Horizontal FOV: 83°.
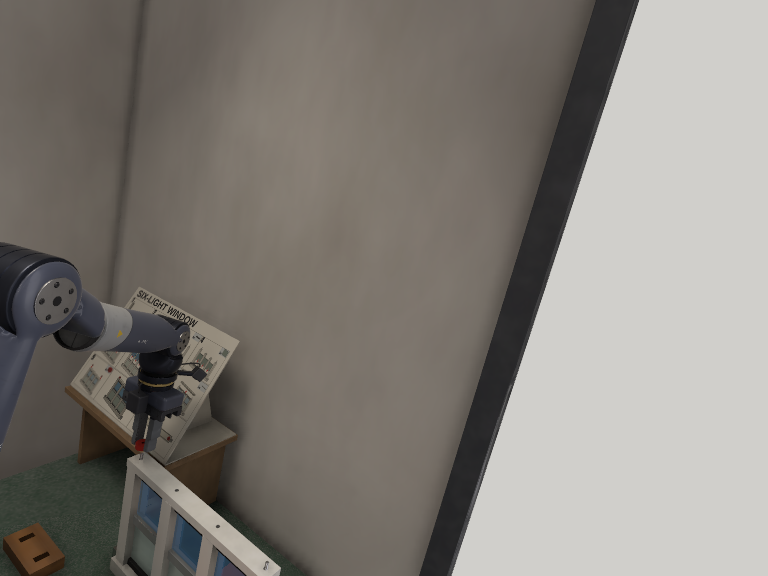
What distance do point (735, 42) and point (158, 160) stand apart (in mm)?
1291

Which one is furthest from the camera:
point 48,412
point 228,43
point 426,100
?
point 48,412

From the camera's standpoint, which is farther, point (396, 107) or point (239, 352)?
point (239, 352)

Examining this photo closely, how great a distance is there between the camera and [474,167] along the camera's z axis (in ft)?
2.497

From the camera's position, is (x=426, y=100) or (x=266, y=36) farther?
(x=266, y=36)

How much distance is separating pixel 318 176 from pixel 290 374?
0.460 metres

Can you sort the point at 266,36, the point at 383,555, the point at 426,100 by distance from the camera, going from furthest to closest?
the point at 266,36, the point at 383,555, the point at 426,100

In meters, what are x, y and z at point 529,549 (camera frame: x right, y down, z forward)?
(0.249, 0.448, 0.738)

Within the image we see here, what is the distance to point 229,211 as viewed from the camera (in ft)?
3.582

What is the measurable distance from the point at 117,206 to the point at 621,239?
4.522ft

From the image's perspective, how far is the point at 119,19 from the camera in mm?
1187

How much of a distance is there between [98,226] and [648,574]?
1552 millimetres

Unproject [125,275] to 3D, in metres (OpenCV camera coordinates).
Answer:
(-0.812, -0.039, 1.353)

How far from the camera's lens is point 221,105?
1084 millimetres

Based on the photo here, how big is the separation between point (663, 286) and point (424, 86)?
527mm

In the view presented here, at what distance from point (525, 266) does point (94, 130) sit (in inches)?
48.97

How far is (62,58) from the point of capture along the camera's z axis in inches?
43.68

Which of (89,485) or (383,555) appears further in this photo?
(89,485)

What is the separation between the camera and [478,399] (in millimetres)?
730

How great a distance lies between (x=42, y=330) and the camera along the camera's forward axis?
19.29 inches

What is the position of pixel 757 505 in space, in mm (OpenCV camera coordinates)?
(501, 292, 578)

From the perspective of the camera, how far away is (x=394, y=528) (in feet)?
2.925

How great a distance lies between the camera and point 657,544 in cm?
64.0
